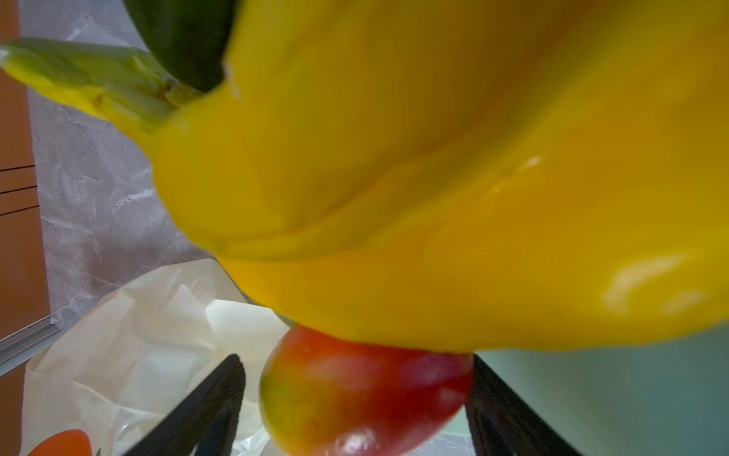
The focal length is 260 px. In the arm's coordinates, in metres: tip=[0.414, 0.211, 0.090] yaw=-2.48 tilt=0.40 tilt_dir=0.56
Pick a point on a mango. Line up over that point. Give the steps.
Mango: pixel (362, 399)
Going straight down, the gripper lands at: (358, 369)
Offset right in the image ≈ 0.009 m
Offset up in the image ≈ 0.013 m (measured in the arm's xy plane; from this camera angle, the point appears below the landing spot)
Image right, in the arm's axes = (cos(yaw), sin(yaw)) = (cos(-2.48), sin(-2.48)) = (-0.789, -0.614)
Image up, in the arm's axes = (-sin(yaw), cos(yaw)) = (0.614, -0.789)
Move = offset right · image right + offset up · image up = 0.009 · (-0.789, -0.614) + 0.013 · (0.614, -0.789) = (0.001, -0.016) m
Goal = tip + move = (0.414, 0.211) + (0.001, -0.016) = (0.415, 0.195) m
Length of the move = √(0.001² + (-0.016)²) = 0.016 m
Lined up before the move (within 0.02 m)? 0.016 < 0.02, so yes
